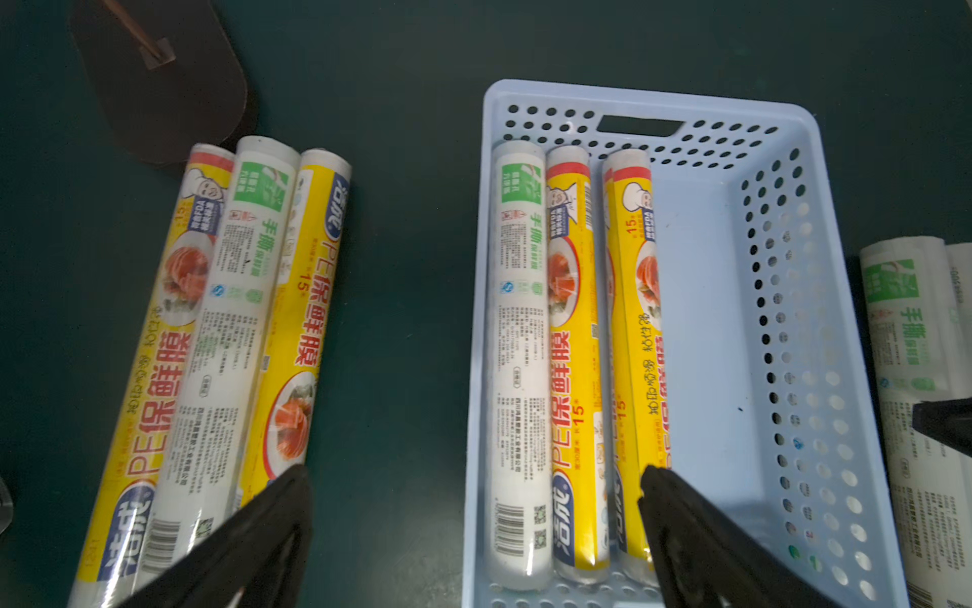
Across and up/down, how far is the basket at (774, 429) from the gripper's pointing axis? right 23.0 centimetres, then down 12.0 centimetres
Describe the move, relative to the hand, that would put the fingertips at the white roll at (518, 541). right 2.3 centimetres, then down 13.7 centimetres, then forward 6.3 centimetres
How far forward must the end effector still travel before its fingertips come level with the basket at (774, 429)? 13.1 centimetres
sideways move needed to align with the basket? right 23.0 centimetres
